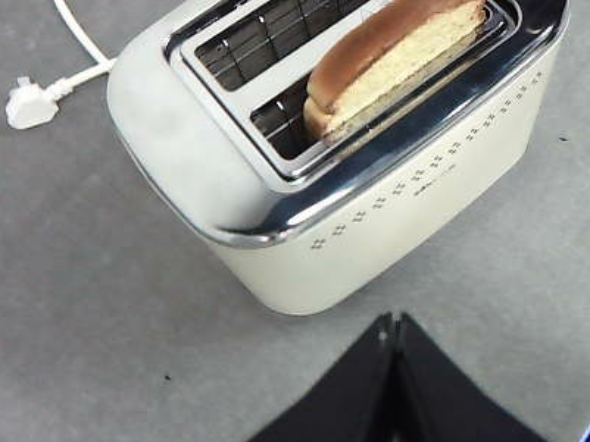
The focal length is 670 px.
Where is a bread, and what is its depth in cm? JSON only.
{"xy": [406, 38], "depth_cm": 33.0}
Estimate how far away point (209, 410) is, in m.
0.46
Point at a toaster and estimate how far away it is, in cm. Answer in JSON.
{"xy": [305, 218], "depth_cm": 32.2}
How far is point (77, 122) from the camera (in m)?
0.55
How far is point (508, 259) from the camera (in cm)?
49.6
